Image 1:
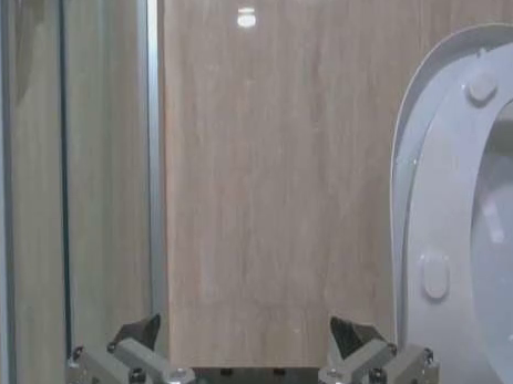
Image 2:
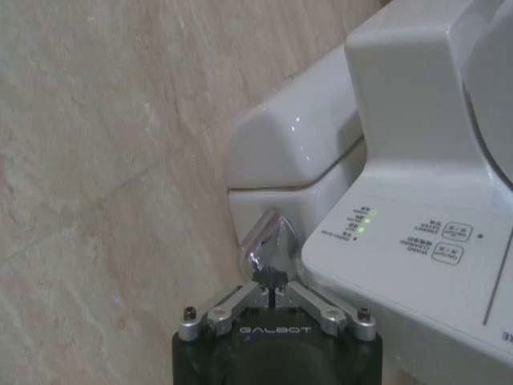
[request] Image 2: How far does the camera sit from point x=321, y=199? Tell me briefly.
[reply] Point x=321, y=199 has a depth from the camera of 0.312 m.
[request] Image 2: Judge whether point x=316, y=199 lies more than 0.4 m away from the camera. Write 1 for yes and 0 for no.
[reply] 0
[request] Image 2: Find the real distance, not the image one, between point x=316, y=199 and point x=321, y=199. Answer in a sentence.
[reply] The segment joining point x=316, y=199 and point x=321, y=199 has a length of 0.007 m.
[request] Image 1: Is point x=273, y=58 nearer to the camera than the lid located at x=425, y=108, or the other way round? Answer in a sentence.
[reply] Measured from the camera, the closer of the lid located at x=425, y=108 and point x=273, y=58 is the lid located at x=425, y=108.
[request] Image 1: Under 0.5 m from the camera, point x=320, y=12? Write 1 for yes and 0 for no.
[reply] 0
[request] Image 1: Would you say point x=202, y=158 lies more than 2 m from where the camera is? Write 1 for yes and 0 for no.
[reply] 0
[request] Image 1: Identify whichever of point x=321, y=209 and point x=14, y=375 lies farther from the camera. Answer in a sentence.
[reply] Between point x=321, y=209 and point x=14, y=375, the greater distance from the camera belongs to point x=321, y=209.
